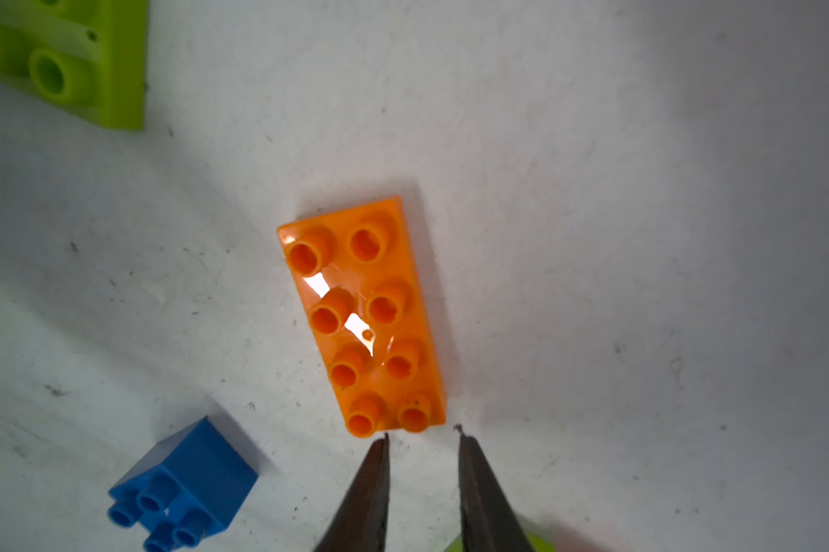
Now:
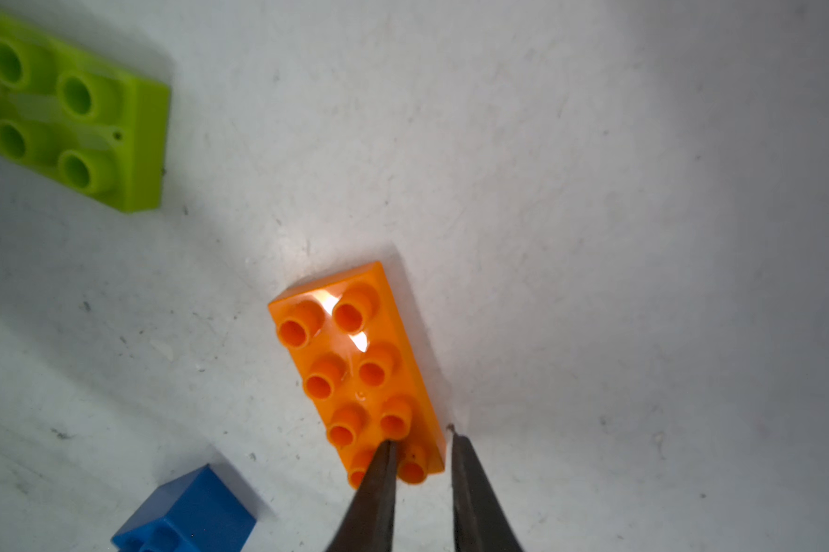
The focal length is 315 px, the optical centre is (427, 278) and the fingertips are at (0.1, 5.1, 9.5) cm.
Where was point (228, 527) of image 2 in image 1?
[229, 482]
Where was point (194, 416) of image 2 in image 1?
[190, 364]
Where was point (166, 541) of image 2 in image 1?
[164, 489]
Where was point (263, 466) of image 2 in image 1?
[263, 416]
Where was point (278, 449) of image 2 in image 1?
[277, 396]
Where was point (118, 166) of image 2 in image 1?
[94, 72]
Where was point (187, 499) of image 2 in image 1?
[185, 450]
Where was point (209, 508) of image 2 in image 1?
[209, 462]
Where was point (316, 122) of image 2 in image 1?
[305, 20]
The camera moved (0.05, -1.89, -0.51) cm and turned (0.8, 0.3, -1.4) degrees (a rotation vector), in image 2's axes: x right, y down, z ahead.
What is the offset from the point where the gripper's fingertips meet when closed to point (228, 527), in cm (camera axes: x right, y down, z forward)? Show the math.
In image 1: (229, 482)
Lens distortion: small
Corrected for the turn = (229, 482) rotated by (-0.8, -0.3, 1.4) degrees = (220, 484)
Shift in y = 484 - 527 = -43 px
Pixels from centre = 484 - 278 = 206 px
Depth = (focal length × move down - pixels from centre × move ahead) / shift = (315 × (-1.89) - 206 × (-0.51)) / (-43) = (-595.35 - (-105.06)) / (-43) = -490.29 / (-43) = 11.4 cm
Right of the camera ≈ -7.2 cm
Down from the camera ≈ 8.4 cm
From the fingertips = (right, down, depth) - fingertips = (-7.2, 8.4, 11.4) - (0.1, 5.1, 9.5) = (-7.3, 3.3, 1.9) cm
Is that point where the fingertips would close? no
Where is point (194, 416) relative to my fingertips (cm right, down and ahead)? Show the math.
In image 1: (190, 364)
Lens distortion: small
Corrected for the turn = (190, 364) rotated by (-0.8, -0.3, 1.4) degrees = (184, 363)
Shift in y = 363 - 416 = -53 px
Pixels from centre = 363 - 278 = 85 px
Depth = (focal length × move down - pixels from centre × move ahead) / shift = (315 × (-1.89) - 85 × (-0.51)) / (-53) = (-595.35 - (-43.35)) / (-53) = -552 / (-53) = 10.4 cm
Right of the camera ≈ -7.7 cm
Down from the camera ≈ 4.3 cm
From the fingertips = (right, down, depth) - fingertips = (-7.7, 4.3, 10.4) - (0.1, 5.1, 9.5) = (-7.8, -0.8, 0.9) cm
Is that point where the fingertips would close? no
